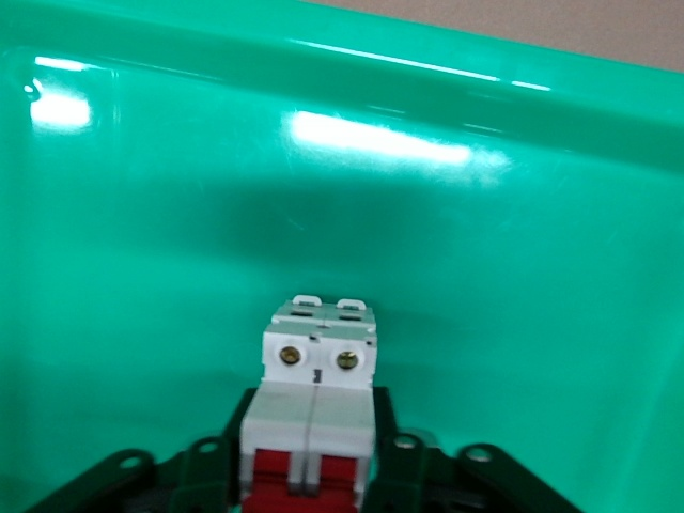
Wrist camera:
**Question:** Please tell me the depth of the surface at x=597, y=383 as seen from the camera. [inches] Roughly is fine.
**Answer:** 7 in

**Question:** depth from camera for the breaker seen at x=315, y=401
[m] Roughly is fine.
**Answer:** 0.12 m

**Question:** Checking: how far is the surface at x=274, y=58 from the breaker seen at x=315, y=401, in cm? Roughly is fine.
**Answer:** 11 cm

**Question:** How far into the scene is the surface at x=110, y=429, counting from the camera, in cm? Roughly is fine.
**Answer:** 19 cm

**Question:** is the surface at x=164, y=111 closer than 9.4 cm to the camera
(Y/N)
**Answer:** N

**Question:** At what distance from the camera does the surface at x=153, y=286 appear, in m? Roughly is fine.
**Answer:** 0.17 m

